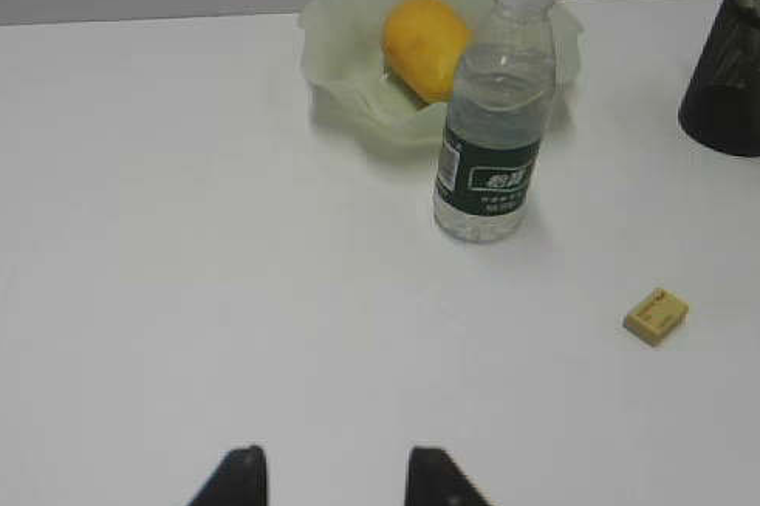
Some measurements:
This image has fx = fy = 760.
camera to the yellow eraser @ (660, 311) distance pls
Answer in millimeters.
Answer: 439 millimeters
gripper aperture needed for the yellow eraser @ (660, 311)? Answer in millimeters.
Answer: 22 millimeters
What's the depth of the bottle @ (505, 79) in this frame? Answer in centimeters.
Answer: 41.4 centimeters
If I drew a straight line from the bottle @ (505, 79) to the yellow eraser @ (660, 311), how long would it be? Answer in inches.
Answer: 6.3 inches
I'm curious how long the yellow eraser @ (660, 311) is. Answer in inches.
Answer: 1.3 inches
